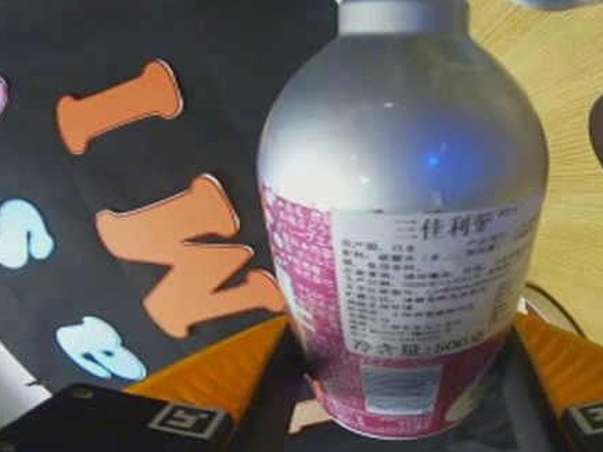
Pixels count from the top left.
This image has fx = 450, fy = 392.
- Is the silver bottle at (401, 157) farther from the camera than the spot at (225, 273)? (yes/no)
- no
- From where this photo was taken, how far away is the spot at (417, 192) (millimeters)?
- roughly 75mm
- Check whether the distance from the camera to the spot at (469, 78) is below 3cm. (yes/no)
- no
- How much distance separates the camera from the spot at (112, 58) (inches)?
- roughly 22.9in
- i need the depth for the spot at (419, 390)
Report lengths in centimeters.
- roughly 11.0cm
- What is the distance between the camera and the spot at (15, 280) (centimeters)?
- roughly 69.4cm
